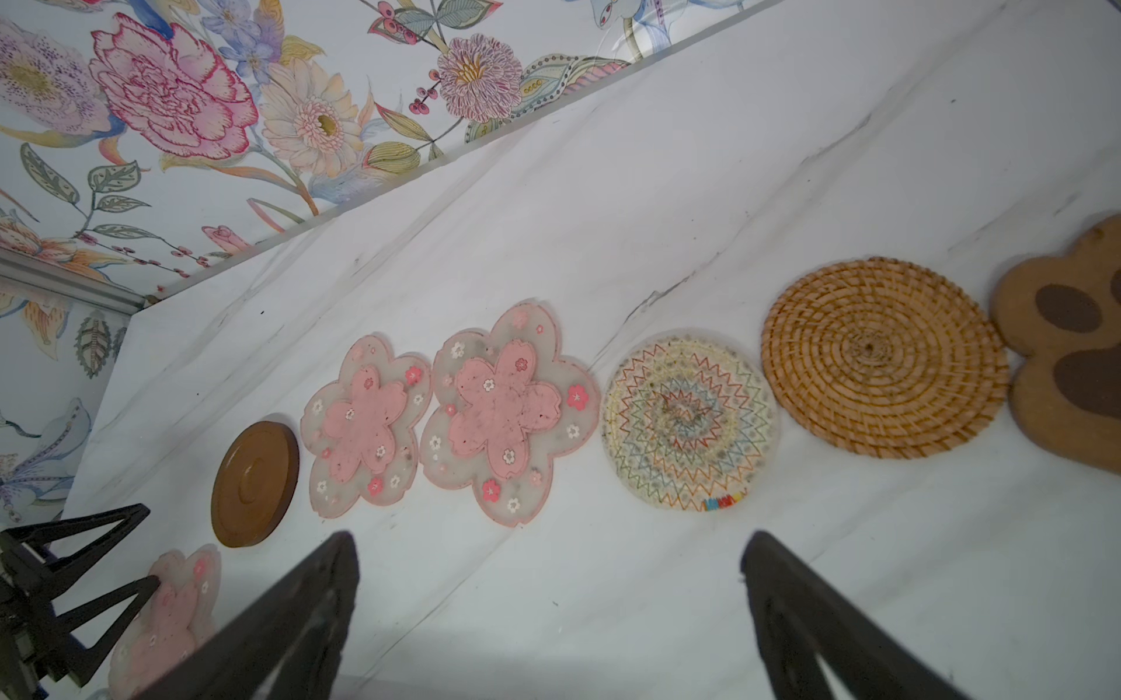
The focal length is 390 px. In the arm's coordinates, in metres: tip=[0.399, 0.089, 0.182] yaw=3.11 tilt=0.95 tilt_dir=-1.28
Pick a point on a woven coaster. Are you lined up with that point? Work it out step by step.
Woven coaster: at (690, 424)
Where the gripper would land if it went straight down: (655, 529)
Gap right in the image ≈ 0.029 m
Gap up in the image ≈ 0.056 m
Image right, in the arm's axes = (cos(yaw), sin(yaw)) = (cos(3.11), sin(3.11)) = (-1.000, 0.032)
Image up, in the arm's axes = (-sin(yaw), cos(yaw)) = (-0.032, -1.000)
Move = gap right × image right + gap up × image up = 0.029 × (-1.000, 0.032) + 0.056 × (-0.032, -1.000) = (-0.031, -0.055) m
New position = tip + move = (0.399, 0.089) + (-0.031, -0.055) = (0.368, 0.034) m
Length of the move = √((-0.031)² + (-0.055)²) = 0.063 m
Lined up (within 0.02 m)? 0.063 ≥ 0.02, so no
